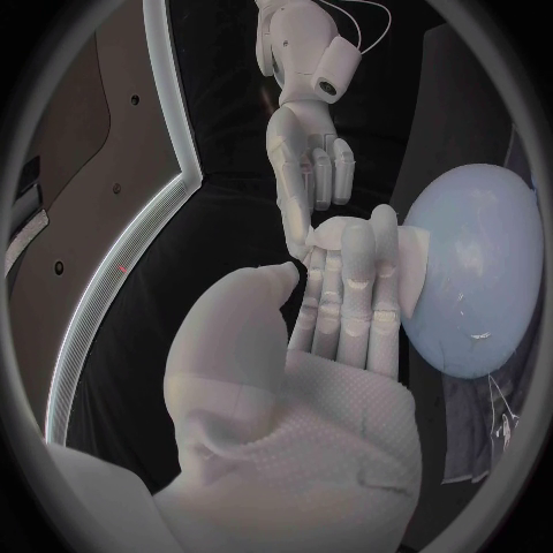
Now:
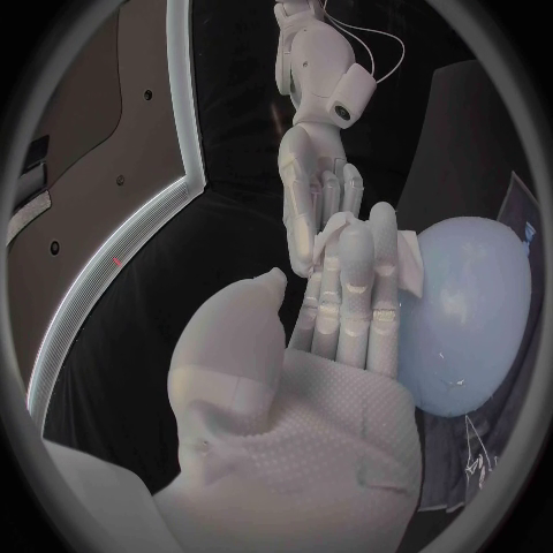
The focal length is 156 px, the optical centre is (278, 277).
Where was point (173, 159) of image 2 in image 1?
[167, 158]
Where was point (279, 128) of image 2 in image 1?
[271, 109]
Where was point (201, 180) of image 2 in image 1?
[197, 174]
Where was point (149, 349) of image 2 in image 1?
[161, 348]
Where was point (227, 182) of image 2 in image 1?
[224, 173]
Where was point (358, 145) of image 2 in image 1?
[353, 117]
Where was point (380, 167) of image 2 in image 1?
[378, 137]
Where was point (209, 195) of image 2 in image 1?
[206, 188]
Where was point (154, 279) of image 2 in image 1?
[160, 279]
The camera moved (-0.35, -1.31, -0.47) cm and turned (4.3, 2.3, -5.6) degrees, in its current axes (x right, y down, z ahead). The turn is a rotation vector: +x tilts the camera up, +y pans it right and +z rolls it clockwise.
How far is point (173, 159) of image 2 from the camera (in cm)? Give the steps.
Match in image 1: (167, 158)
Lens distortion: too large to triangulate
Estimated depth ~ 101.4 cm
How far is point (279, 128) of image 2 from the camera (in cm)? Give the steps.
Match in image 1: (271, 109)
Lens distortion: small
Corrected for the turn = (271, 109) rotated by (-4.3, -2.3, 5.6) degrees = (280, 132)
Parallax in y = 132 - 128 = 4 px, too small to triangulate
Estimated depth ~ 87.1 cm
